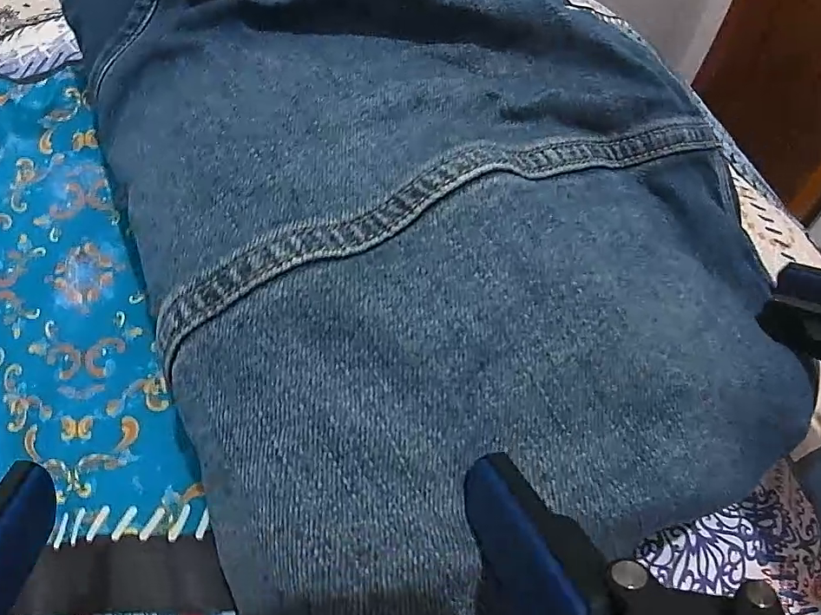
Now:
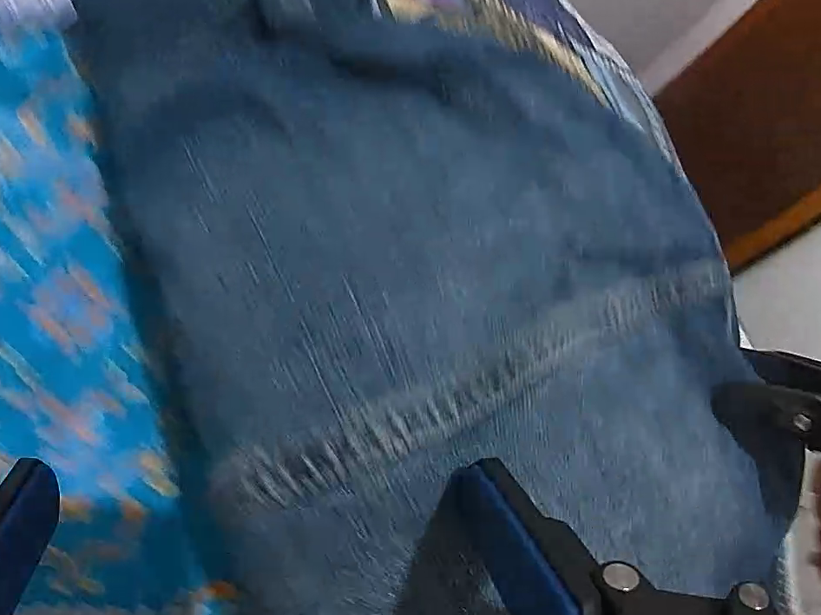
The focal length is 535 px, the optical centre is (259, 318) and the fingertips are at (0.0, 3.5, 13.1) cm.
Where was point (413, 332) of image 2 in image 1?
[316, 178]
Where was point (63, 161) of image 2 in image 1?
[75, 168]
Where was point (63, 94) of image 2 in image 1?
[71, 120]
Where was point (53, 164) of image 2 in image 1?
[67, 172]
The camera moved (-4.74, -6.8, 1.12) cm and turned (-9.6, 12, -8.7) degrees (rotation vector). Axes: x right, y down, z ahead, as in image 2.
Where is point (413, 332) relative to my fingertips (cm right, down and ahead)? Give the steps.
In image 1: (316, 178)
Lens distortion: small
Without the rotation = (316, 178) rotated by (9.6, -12, 8.7) degrees = (233, 80)
Parallax in y = 80 - 332 = -252 px
Pixels from centre = 80 - 318 = -238 px
Depth = (focal length * move down - pixels from centre * move ahead) / parallax = (535 * (-6.8) - (-238) * 1.12) / (-252) = (-3638 - (-266.56)) / (-252) = -3371.44 / (-252) = 13.4 cm
Right of the camera ≈ 4.0 cm
Down from the camera ≈ 0.3 cm
Offset = (right, down, depth) - fingertips = (4.0, 0.3, 13.4) - (0.0, 3.5, 13.1) = (4.0, -3.2, 0.3) cm
Would closing now pinch that exact spot? no
